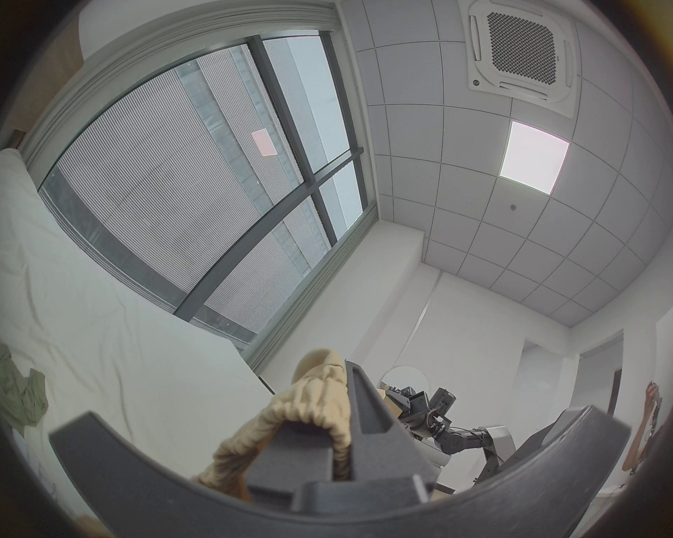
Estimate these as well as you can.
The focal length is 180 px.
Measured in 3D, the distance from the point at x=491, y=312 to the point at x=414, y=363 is 1.5 m.
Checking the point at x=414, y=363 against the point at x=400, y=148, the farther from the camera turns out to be the point at x=414, y=363.
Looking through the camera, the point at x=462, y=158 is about 1.4 m away.
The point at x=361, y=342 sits 1.9 m from the camera.
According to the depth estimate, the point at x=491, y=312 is 2.3 m from the camera.
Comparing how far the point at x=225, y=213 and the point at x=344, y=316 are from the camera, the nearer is the point at x=225, y=213.
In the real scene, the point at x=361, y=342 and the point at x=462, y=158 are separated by 2.2 m, point to point.
